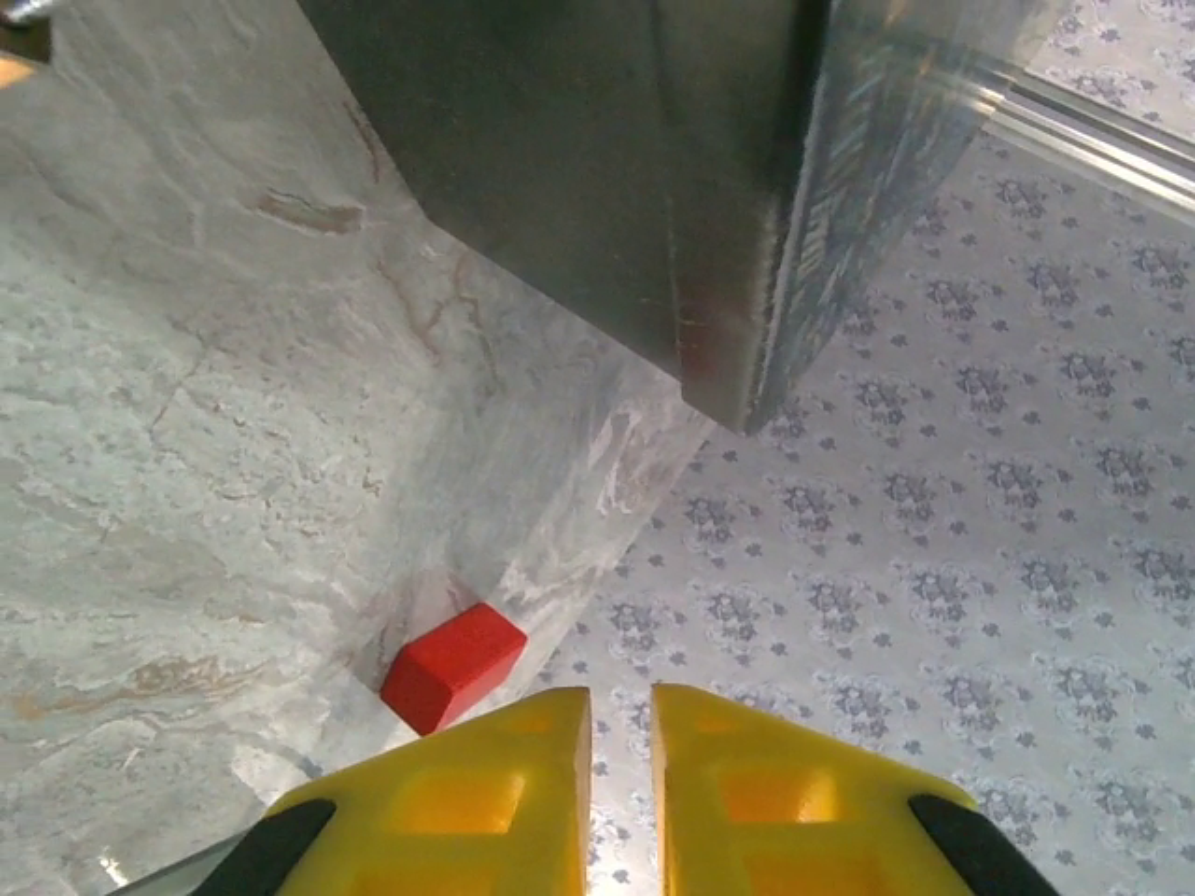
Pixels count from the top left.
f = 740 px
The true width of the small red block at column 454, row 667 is 3.9cm.
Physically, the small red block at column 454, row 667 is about 6.5cm in length.
